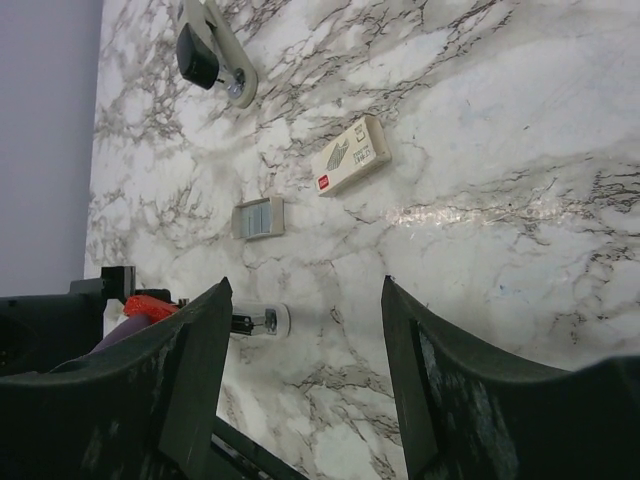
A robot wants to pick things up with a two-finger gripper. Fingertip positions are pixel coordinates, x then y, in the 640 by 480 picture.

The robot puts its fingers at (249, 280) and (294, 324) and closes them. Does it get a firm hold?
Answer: No

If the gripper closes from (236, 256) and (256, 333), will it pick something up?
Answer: No

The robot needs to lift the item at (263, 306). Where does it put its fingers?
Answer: [[257, 276], [281, 361]]

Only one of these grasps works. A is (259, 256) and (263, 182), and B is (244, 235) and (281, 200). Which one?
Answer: A

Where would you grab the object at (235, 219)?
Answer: [[260, 189], [260, 249]]

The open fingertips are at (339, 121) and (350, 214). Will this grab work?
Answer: Yes

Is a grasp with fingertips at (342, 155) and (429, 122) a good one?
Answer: No

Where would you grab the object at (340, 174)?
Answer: [[342, 129], [364, 197]]

